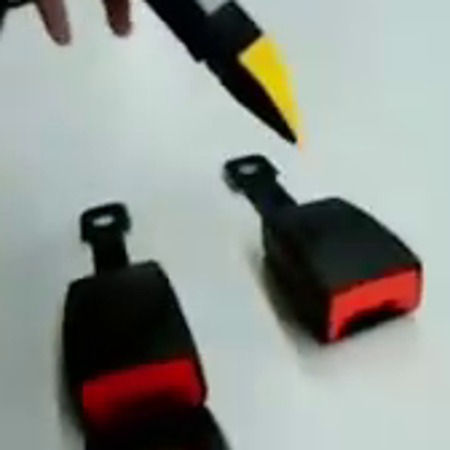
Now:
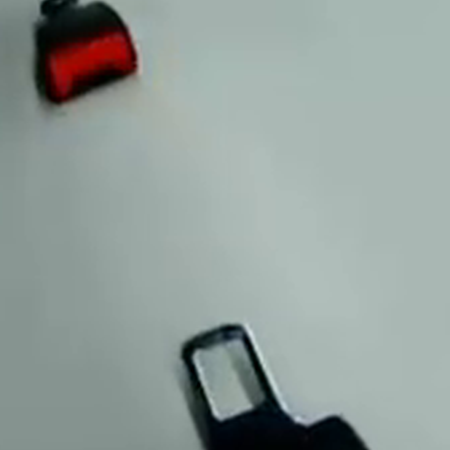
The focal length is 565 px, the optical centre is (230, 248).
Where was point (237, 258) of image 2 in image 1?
out of view
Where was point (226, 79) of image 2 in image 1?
out of view
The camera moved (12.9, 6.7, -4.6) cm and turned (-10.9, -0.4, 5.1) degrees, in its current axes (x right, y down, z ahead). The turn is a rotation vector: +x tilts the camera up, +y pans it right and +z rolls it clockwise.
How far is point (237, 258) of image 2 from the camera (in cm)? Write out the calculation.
In image 1: out of view, so can't triangulate
Depth by eye ≈ 19.5 cm
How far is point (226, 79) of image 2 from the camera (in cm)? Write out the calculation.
In image 1: out of view, so can't triangulate
Depth by eye ≈ 26.9 cm
